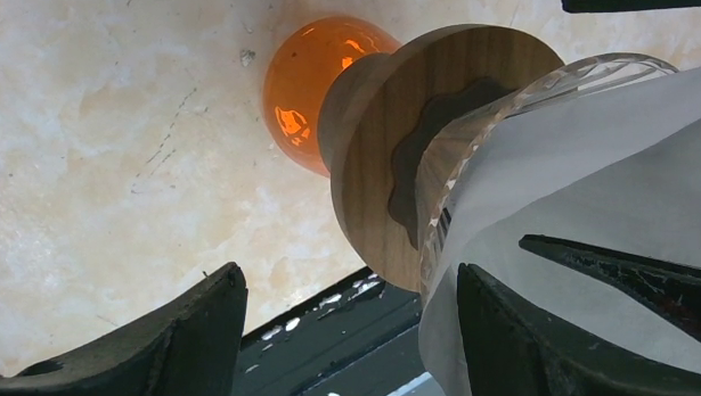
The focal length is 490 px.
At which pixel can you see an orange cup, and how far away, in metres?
(306, 76), 0.246 metres

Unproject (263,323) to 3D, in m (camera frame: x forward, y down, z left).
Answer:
(0.340, 0.088, 0.060)

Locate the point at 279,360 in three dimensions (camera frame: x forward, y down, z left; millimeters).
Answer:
(355, 118, 52)

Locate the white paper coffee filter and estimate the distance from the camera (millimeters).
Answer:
(658,168), 130 millimeters

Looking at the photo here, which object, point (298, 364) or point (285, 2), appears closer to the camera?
point (285, 2)

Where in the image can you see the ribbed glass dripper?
(453, 156)

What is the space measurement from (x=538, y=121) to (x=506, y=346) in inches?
2.04

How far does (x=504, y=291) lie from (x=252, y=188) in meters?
0.208

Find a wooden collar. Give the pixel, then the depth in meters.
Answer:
(396, 112), 0.155 meters

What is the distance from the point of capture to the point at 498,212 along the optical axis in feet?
0.342

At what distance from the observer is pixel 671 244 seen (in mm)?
137

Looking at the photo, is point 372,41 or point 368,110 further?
point 372,41

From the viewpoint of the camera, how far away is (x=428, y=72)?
15.4cm

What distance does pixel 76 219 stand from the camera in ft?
0.882

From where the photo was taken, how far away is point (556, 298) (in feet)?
0.495

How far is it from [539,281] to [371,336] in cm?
24.2

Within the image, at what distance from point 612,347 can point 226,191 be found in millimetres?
243

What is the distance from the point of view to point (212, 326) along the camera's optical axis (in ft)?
0.364

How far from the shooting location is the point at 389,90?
0.151 meters

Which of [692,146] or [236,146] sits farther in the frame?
[236,146]

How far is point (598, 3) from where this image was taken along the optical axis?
0.511ft
